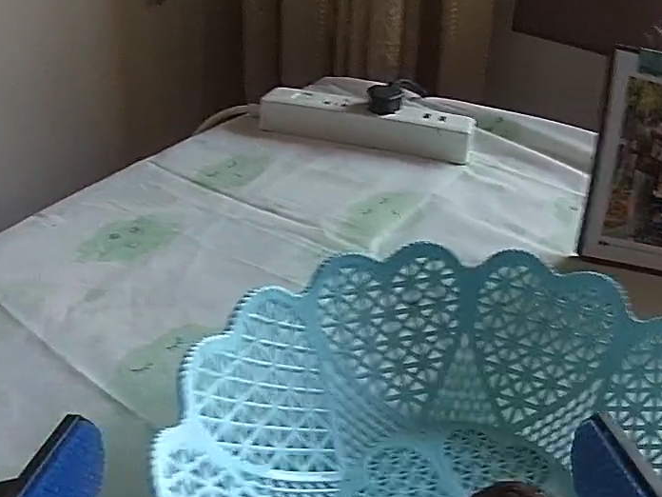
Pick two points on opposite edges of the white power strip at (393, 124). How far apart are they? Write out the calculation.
Actual size: about 18.7 cm
Edge pixels: (259, 102), (471, 138)
Size in pixels = sqrt((471 - 259)^2 + (138 - 102)^2) = 215 px
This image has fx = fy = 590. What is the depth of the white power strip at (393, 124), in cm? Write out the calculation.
Depth = focal length * actual size / size in pixels = 590 * 18.7 / 215 = 51.3 cm
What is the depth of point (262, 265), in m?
0.336
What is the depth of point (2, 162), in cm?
61.1
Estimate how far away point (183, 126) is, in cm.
83.7
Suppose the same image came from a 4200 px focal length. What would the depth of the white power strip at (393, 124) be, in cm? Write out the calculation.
Depth = focal length * actual size / size in pixels = 4200 * 18.7 / 215 = 365.3 cm
